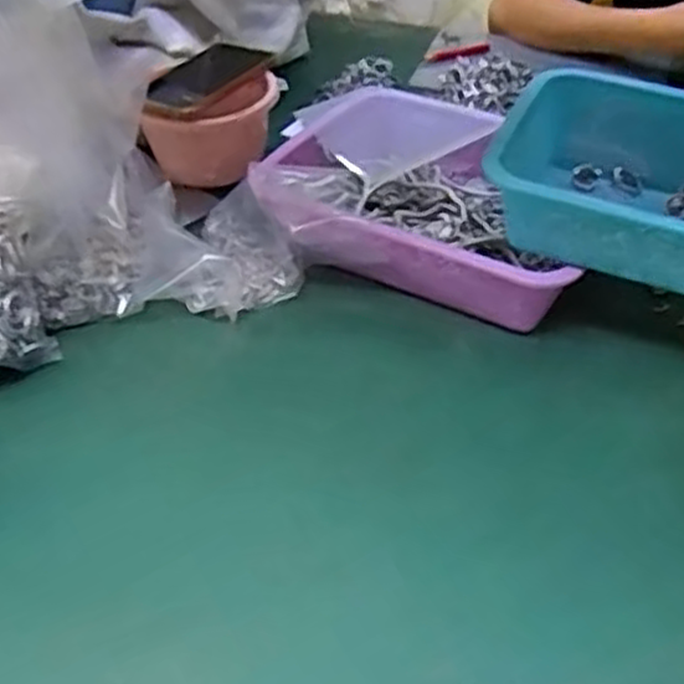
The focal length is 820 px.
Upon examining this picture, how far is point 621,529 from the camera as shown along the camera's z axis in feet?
1.731

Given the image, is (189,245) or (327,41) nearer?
(189,245)

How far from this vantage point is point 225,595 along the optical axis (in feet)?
1.666

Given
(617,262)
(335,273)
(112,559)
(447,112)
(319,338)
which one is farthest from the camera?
(447,112)

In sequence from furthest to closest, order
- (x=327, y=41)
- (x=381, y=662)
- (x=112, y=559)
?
(x=327, y=41), (x=112, y=559), (x=381, y=662)

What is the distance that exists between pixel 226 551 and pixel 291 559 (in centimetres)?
4.4

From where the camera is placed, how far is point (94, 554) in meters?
0.530

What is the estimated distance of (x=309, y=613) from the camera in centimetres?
49.6

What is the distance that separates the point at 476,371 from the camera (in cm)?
63.9

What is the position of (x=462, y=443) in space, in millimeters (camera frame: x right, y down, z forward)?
(87, 74, 586)

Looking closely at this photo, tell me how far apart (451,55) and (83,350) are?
2.055 feet

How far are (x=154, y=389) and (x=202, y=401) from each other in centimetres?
4.4

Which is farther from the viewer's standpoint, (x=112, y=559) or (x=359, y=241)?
(x=359, y=241)

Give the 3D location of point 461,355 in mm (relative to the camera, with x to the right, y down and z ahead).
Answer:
(95, 12, 655)

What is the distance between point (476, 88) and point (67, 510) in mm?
670

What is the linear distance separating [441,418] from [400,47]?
65.7 cm

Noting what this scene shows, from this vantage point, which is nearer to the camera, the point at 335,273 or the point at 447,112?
the point at 335,273

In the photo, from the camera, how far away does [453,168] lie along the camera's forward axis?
32.15 inches

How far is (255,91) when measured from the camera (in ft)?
2.760

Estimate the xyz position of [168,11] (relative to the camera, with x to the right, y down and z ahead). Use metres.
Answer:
(-0.193, -0.365, 0.946)

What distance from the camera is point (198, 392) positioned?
2.100ft

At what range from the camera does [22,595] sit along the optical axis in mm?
508

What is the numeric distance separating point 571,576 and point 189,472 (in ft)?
0.893
